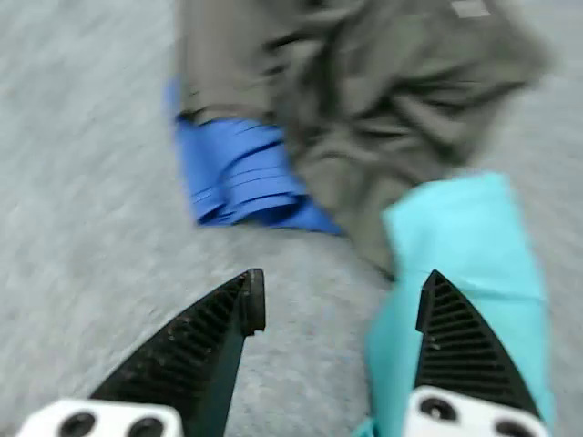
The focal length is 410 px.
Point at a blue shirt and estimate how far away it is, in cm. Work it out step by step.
Position in the image: (237, 173)
Endpoints: (254, 220), (261, 124)
Span in the image = √((261 − 254)² + (220 − 124)²) = 96 px
Actual span ≈ 6.5 cm
Depth = focal length × actual span / span in the image = 410 × 6.5 / 96 = 27.8 cm
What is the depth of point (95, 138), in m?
0.283
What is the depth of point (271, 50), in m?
0.302
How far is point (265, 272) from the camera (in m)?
0.277
